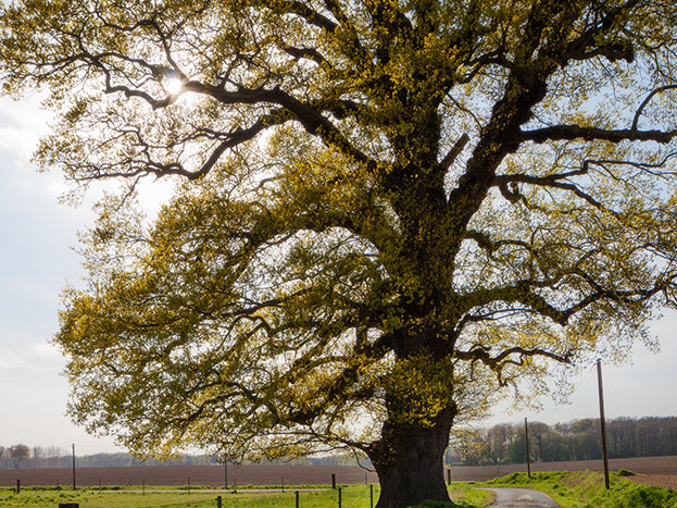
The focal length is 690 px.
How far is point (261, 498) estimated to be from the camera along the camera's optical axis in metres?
39.3

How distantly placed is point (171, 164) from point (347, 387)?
6827mm

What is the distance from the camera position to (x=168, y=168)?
16399 mm

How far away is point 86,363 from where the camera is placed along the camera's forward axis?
14.7 metres

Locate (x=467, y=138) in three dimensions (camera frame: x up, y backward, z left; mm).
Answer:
(3032, -18427, -3375)

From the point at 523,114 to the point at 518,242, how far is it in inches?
128

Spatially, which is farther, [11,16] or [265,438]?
[265,438]

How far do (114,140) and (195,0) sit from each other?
3776mm

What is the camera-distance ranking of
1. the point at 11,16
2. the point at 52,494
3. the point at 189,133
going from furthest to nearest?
the point at 52,494, the point at 189,133, the point at 11,16

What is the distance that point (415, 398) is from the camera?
1587cm

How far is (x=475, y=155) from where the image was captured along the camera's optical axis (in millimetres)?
17260

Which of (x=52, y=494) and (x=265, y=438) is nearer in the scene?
(x=265, y=438)

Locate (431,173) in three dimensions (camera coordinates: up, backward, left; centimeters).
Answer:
(196, -1695, -225)

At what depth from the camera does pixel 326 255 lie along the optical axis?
1467 cm

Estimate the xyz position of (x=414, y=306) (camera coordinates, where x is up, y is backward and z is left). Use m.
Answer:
(-1.28, -17.00, -1.84)

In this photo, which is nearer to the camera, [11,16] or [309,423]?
[11,16]

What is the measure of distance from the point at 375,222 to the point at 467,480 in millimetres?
68130

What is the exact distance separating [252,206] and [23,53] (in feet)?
18.9

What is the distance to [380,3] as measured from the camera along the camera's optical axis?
15099 millimetres

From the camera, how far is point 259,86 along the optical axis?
15825 millimetres

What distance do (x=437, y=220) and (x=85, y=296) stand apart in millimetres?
7825

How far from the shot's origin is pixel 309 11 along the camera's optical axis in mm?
15625

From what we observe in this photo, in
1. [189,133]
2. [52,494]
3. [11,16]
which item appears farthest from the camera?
[52,494]
